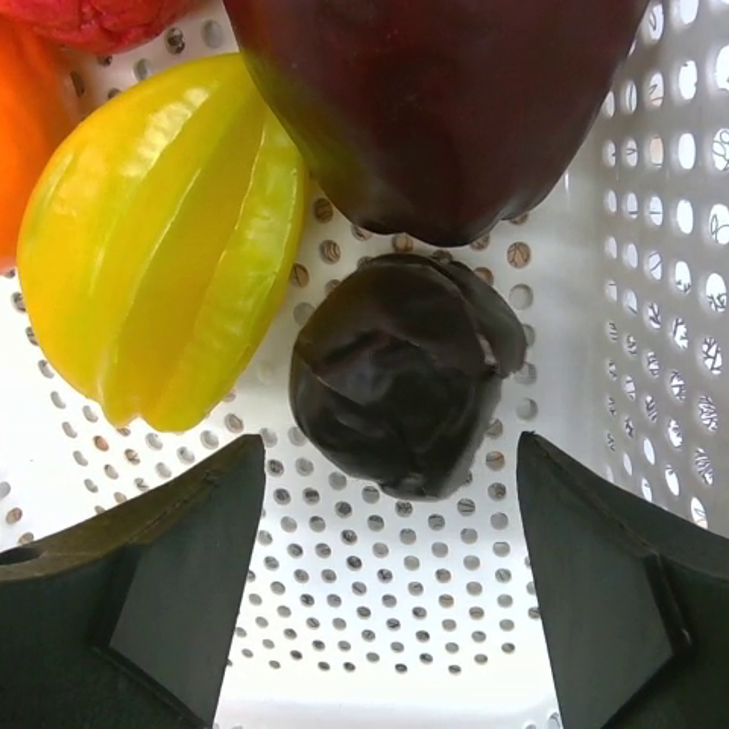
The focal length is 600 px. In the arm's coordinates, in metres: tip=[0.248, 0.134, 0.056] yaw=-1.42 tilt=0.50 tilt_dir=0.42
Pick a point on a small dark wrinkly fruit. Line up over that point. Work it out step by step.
Small dark wrinkly fruit: at (403, 360)
Going straight down, the gripper lands at: (389, 447)
Offset right in the image ≈ 0.005 m
Offset up in the image ≈ 0.030 m
Image right, in the arm's axes = (cos(yaw), sin(yaw)) = (cos(-1.42), sin(-1.42)) = (0.150, -0.989)
Image up, in the arm's axes = (-sin(yaw), cos(yaw)) = (0.989, 0.150)
Move = offset right · image right + offset up · image up = 0.005 · (0.150, -0.989) + 0.030 · (0.989, 0.150) = (0.030, 0.000) m
New position = tip + move = (0.248, 0.134) + (0.030, 0.000) = (0.278, 0.134) m
Length of the move = √(0.030² + 0.000²) = 0.030 m
Lined up before the move (within 0.02 m)? 0.030 ≥ 0.02, so no
